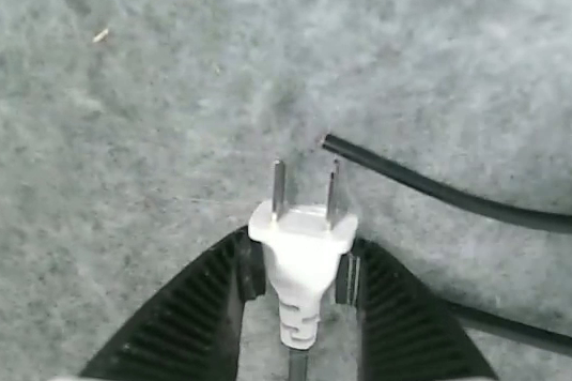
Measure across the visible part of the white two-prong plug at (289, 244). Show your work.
Physical size ≈ 2.3 cm
Edges: (248, 229), (338, 263)
Apparent size = √((338 - 248)² + (263 - 229)²) = 96 px
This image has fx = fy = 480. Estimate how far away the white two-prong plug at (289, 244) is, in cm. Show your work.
Distance from the camera = focal length · physical size / apparent size = 480 · 2.3 / 96 = 11.5 cm
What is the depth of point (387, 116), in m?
0.11
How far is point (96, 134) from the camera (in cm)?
11.9
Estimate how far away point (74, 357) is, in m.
0.15
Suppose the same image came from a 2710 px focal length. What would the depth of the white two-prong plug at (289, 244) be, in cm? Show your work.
Distance from the camera = focal length · physical size / apparent size = 2710 · 2.3 / 96 = 64.9 cm
